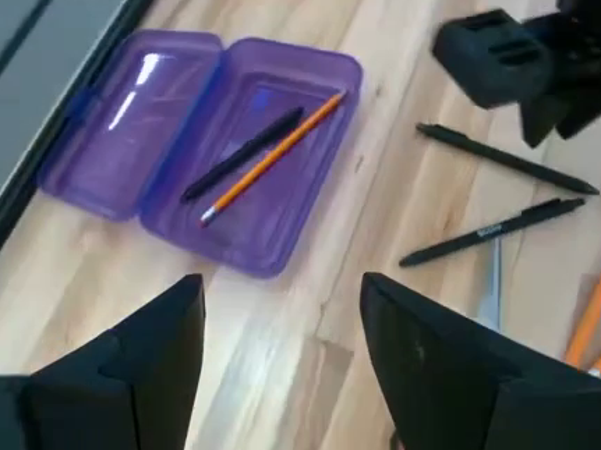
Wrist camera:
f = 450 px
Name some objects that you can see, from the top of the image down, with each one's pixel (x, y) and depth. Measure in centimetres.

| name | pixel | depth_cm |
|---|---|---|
| purple plastic pencil case | [168, 106] | 47.2 |
| black pen | [282, 127] | 42.8 |
| black pen | [439, 133] | 39.0 |
| orange pencil | [233, 192] | 41.0 |
| black pen | [554, 208] | 34.3 |

